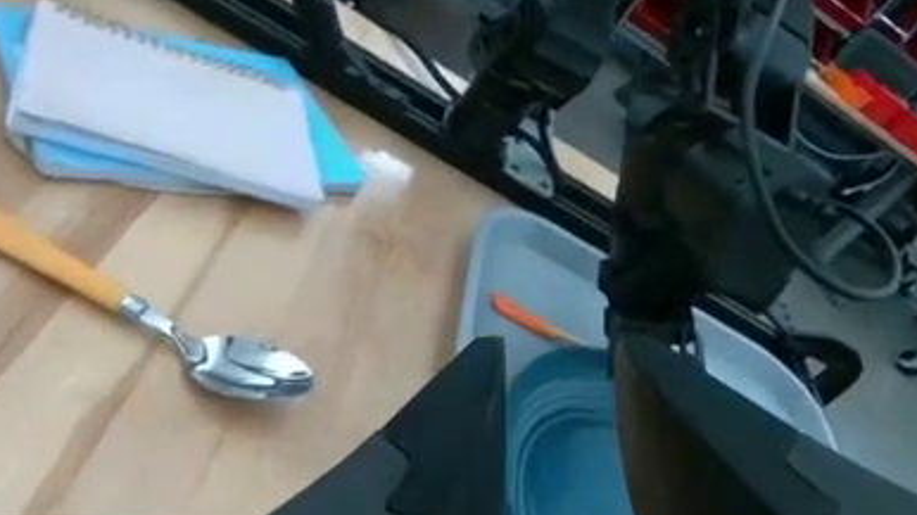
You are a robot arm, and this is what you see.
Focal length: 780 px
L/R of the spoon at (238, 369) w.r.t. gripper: left
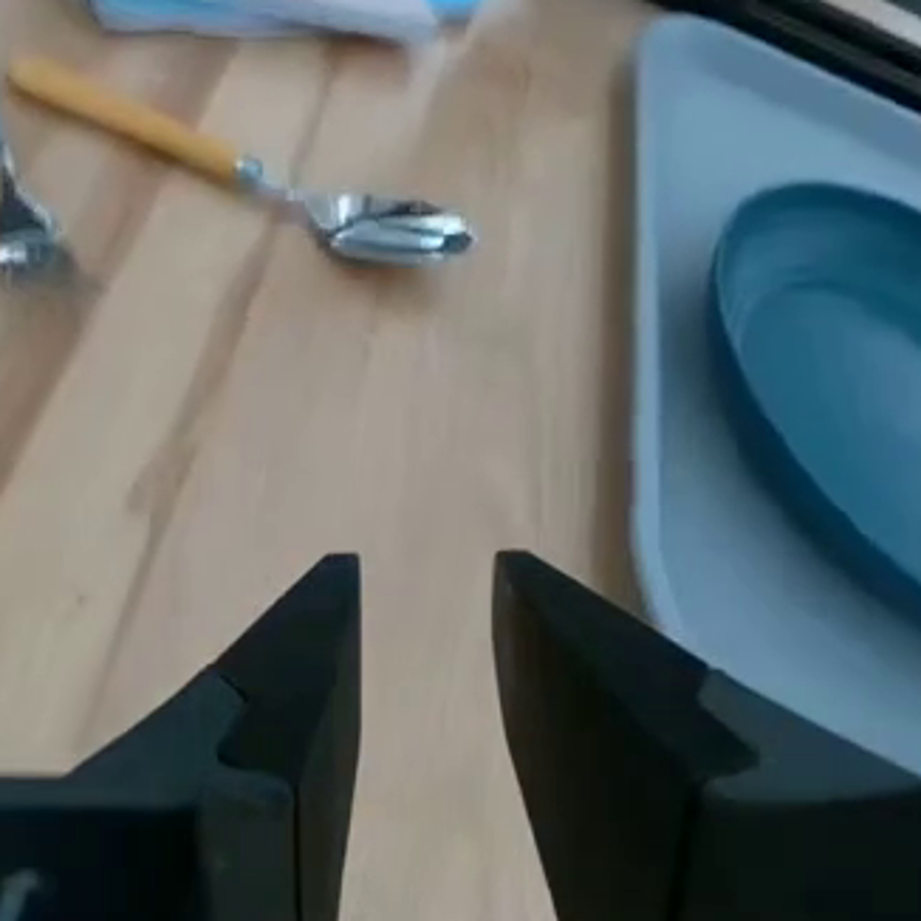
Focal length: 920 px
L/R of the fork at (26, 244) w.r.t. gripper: left
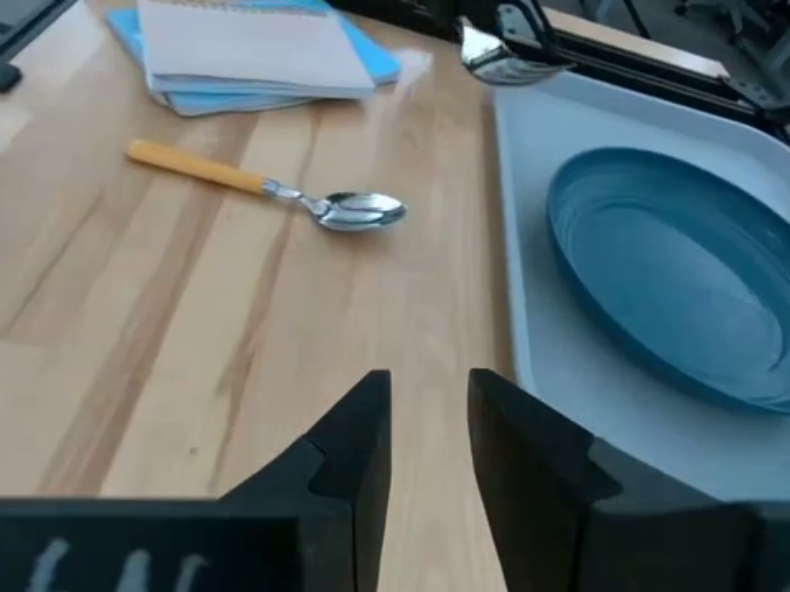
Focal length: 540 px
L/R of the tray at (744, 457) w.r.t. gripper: right
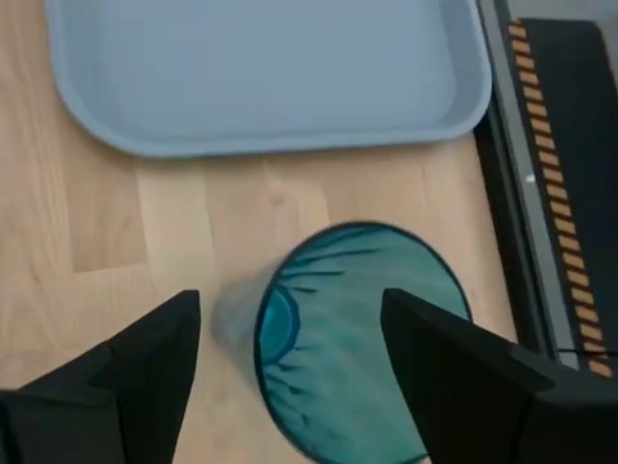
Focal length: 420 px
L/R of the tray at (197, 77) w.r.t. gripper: left
